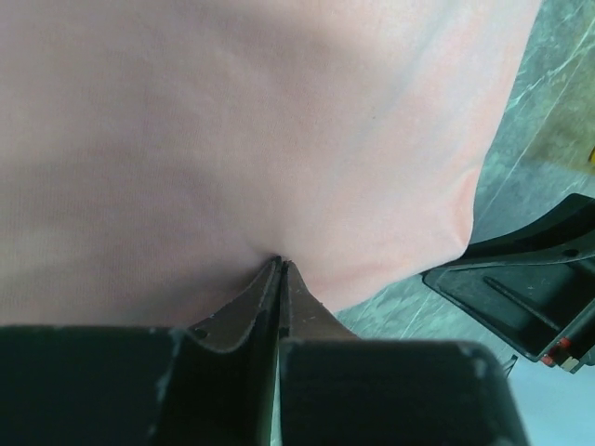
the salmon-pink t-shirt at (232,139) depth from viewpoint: 11.7 centimeters
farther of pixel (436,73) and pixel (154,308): Pixel (436,73)
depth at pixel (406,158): 17.0 centimeters
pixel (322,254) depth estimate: 16.5 centimeters
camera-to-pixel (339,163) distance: 15.0 centimeters
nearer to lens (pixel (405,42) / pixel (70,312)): Pixel (70,312)
